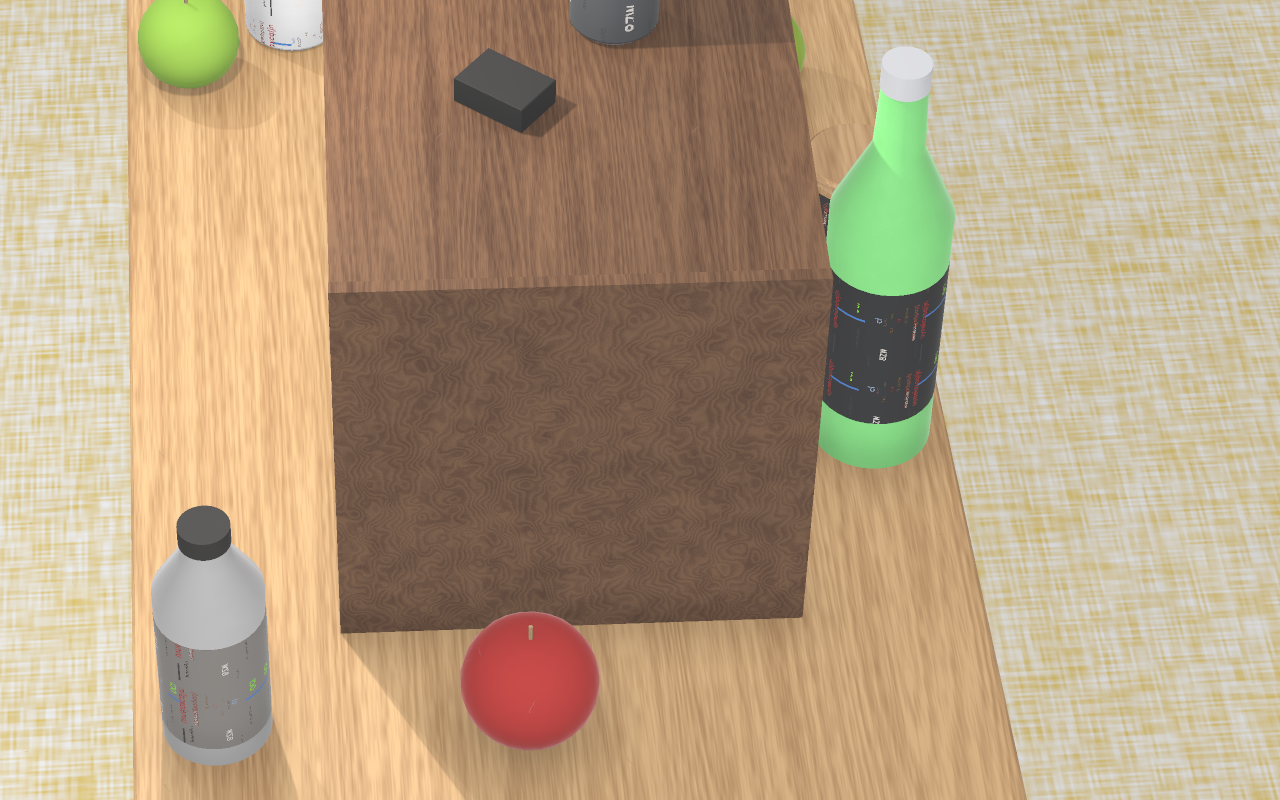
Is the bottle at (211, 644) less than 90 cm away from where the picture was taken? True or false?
false

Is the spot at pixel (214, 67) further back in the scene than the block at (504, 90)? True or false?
true

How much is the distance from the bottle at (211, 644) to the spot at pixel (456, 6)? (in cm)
about 41 cm

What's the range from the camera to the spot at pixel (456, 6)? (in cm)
about 229 cm

